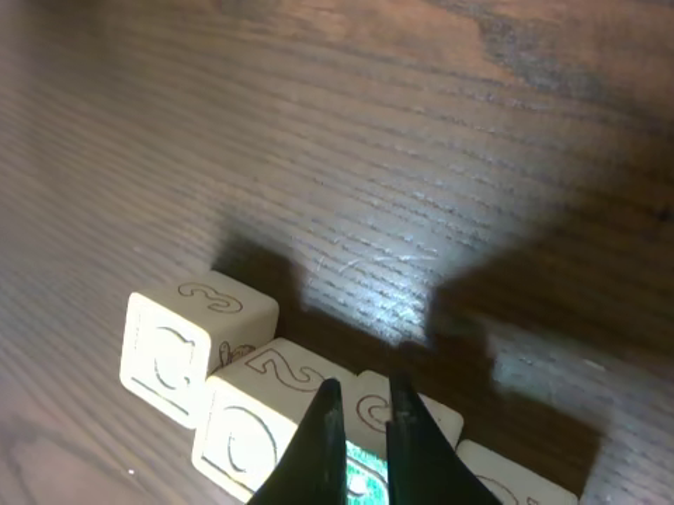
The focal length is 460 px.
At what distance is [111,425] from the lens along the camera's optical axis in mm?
188

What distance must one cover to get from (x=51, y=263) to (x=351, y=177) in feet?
0.47

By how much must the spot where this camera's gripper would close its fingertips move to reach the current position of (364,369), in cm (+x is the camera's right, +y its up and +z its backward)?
(0.5, 0.1, -3.3)

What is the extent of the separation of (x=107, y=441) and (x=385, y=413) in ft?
0.46

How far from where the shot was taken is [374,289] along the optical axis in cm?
12.3

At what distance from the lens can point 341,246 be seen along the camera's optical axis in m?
0.13

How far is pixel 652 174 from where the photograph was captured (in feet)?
0.29

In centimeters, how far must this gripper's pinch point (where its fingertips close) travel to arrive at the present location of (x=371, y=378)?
2.9

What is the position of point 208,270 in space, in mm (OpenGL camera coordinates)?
(-42, -6, -150)

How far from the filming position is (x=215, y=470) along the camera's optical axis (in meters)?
0.12

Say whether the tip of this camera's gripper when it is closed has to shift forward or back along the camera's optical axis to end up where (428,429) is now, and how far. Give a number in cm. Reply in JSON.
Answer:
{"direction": "back", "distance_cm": 2.5}

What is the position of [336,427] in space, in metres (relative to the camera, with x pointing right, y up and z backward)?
(0.000, -0.029, -0.075)

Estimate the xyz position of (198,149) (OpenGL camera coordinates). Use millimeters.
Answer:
(-43, 32, -144)

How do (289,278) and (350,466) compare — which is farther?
(289,278)

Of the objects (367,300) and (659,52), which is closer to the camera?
(659,52)

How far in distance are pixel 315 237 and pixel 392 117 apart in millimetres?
39

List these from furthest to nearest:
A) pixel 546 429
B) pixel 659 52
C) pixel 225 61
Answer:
pixel 225 61
pixel 546 429
pixel 659 52

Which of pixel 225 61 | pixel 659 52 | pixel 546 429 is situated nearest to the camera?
pixel 659 52

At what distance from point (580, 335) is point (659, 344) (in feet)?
0.05

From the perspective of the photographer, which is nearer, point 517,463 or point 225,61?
point 517,463

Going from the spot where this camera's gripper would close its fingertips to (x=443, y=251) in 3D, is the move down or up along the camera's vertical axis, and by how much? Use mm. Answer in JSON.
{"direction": "up", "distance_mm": 35}

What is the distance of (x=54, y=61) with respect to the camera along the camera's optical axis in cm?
17.0

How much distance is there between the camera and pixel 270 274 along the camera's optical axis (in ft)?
0.46

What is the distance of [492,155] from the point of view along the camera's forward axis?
0.10 m

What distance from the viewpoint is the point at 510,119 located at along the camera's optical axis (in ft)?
0.33

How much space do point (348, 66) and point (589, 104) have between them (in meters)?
0.06

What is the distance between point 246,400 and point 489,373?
6.0 centimetres
